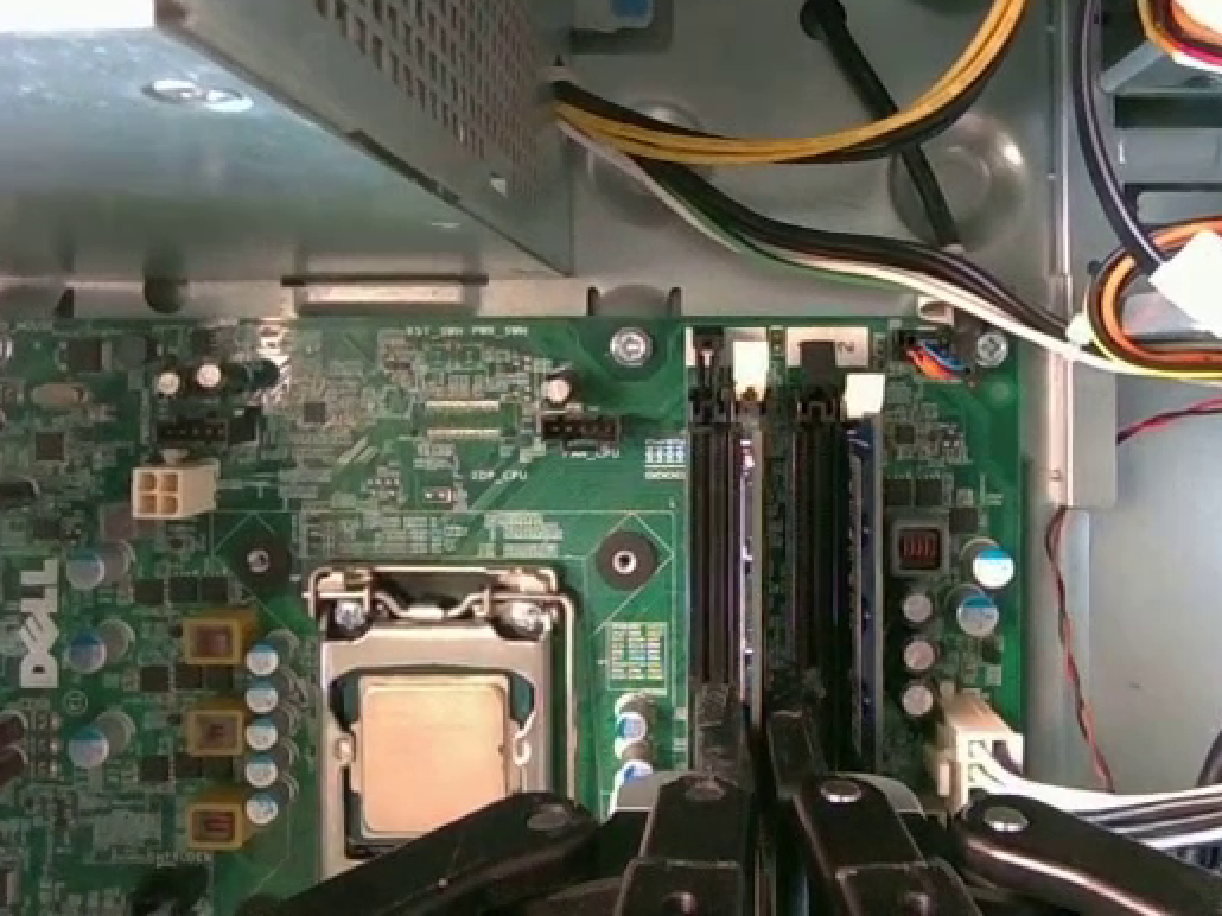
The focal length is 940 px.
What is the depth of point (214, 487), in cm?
19.1
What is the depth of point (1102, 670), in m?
0.203
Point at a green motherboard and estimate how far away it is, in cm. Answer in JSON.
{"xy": [487, 421], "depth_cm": 19.2}
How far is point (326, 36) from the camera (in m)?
0.072
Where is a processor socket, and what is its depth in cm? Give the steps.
Pixel: (425, 739)
Edges: (357, 755), (508, 755)
Size in pixels = 508 - 357 = 151 px
Real size ≈ 3.0 cm
Distance from the camera = focal length · real size / size in pixels = 940 · 3.0 / 151 = 18.7 cm
